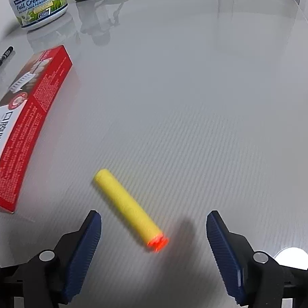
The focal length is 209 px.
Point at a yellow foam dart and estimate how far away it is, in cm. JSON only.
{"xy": [130, 206], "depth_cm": 13.4}
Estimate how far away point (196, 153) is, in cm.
16.0
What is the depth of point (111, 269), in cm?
12.6
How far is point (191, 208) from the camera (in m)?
0.14
